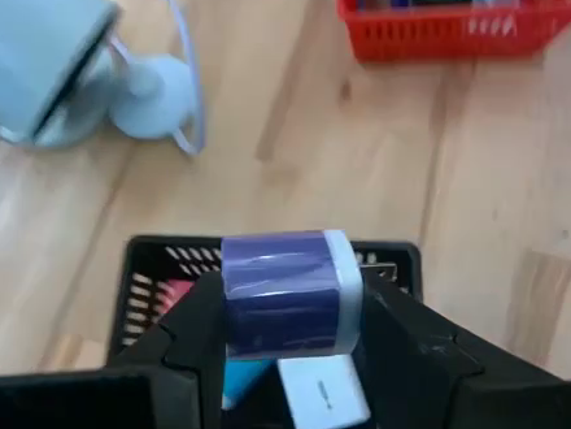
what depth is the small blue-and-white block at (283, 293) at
About 3.6 inches
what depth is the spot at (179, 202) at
About 11.2 inches
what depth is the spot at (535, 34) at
About 10.5 inches
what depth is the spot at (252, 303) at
About 3.6 inches
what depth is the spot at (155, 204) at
About 11.3 inches
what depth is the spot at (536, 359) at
About 9.2 inches
